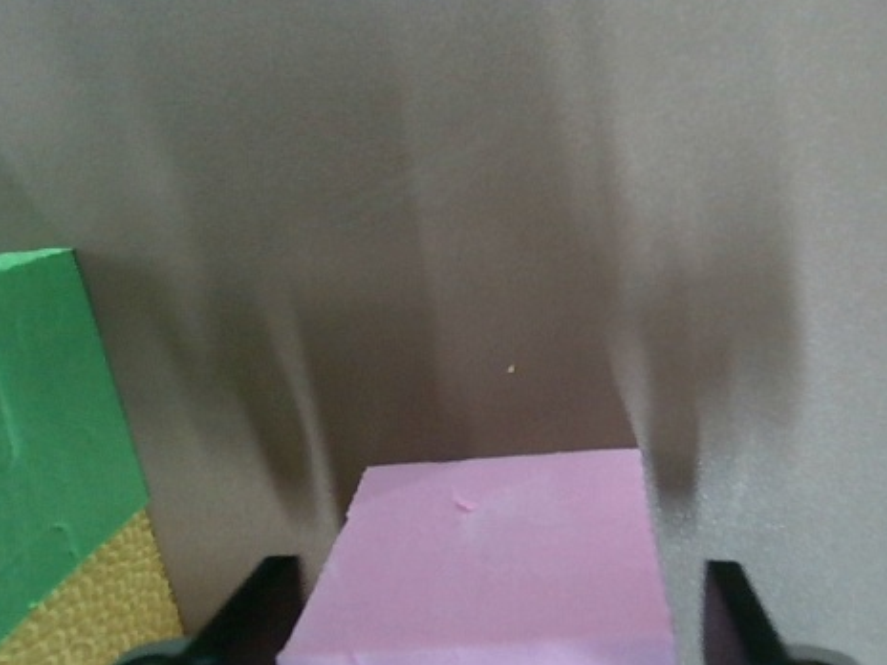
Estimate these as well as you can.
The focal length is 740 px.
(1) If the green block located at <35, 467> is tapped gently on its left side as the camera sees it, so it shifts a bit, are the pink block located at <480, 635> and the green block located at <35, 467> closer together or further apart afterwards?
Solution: closer together
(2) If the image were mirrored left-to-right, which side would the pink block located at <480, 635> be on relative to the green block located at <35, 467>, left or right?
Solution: left
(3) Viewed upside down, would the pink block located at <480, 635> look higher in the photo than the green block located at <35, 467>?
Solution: yes
